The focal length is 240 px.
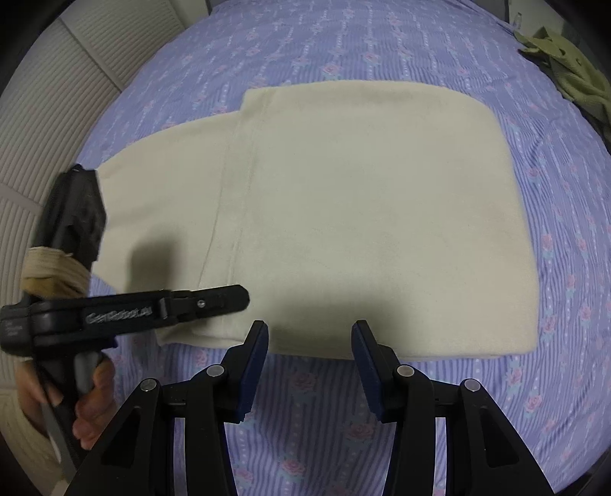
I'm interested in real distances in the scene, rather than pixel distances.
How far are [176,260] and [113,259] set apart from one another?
11.3cm

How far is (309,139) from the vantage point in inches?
7.68

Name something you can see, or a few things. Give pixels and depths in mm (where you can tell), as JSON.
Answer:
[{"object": "cream pants", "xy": [367, 214], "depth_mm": 171}, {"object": "floral bedsheet", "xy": [382, 46]}]

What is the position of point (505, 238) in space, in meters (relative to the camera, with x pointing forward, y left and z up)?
(0.149, -0.169, 0.021)

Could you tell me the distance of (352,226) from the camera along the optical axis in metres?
0.171

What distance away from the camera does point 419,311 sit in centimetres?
14.9

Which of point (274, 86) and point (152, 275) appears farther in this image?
point (274, 86)

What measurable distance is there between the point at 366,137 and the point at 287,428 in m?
0.258

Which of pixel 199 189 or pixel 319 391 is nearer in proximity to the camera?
pixel 319 391

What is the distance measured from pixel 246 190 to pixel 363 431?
0.723 ft

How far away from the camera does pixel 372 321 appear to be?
0.497 feet

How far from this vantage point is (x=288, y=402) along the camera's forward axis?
0.158 m

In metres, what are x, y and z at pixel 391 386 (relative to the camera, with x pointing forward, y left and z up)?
(0.066, -0.027, -0.041)

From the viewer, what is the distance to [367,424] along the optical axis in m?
0.143

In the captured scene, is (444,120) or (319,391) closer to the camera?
(319,391)

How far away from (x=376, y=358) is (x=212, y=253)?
0.506ft

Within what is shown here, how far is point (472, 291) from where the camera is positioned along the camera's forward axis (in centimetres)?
14.5

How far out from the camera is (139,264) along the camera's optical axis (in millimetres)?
199
